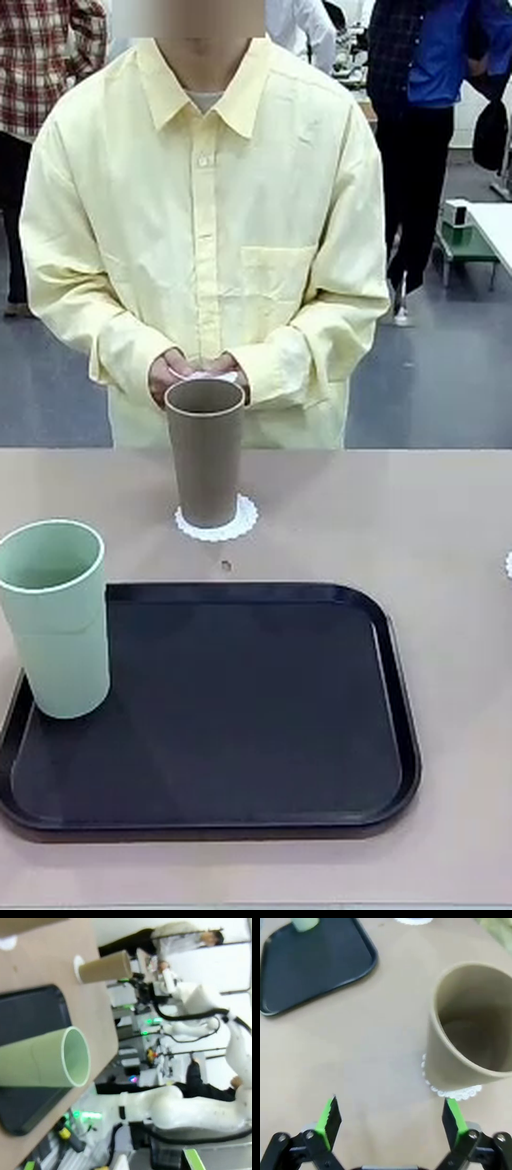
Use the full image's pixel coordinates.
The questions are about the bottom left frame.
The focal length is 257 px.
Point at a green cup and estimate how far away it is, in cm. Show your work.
Position in the image: (37, 1058)
Edge pixels: (35, 1035), (37, 1087)
Apparent size = sqrt((37 - 35)^2 + (1087 - 1035)^2) = 52 px
Real size ≈ 7.5 cm
Depth = focal length * real size / apparent size = 257 * 7.5 / 52 = 37.1 cm
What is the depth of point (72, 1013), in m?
0.717
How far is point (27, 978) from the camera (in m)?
0.534
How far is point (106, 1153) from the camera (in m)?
1.236
